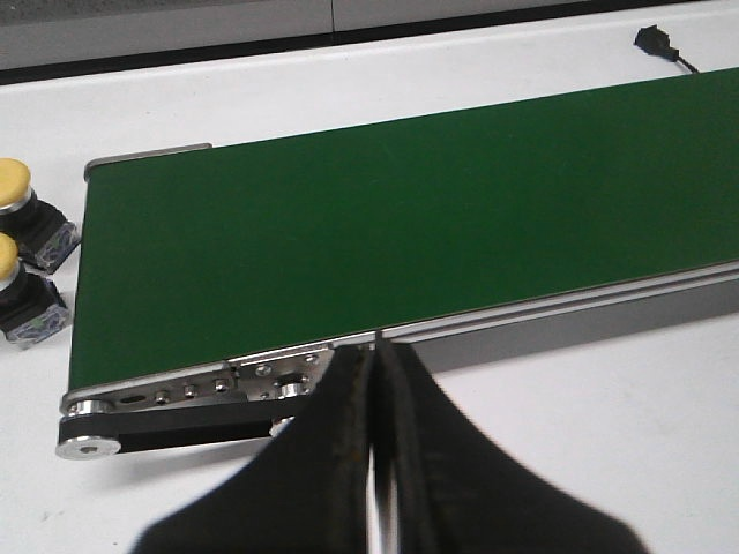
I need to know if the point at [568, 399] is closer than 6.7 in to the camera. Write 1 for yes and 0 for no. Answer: 0
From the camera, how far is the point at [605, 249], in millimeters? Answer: 318 mm
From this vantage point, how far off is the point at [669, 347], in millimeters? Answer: 360 mm
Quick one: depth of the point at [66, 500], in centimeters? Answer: 31.0 cm
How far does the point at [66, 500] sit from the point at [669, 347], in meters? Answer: 0.365 m
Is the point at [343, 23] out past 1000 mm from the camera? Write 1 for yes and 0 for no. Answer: 0
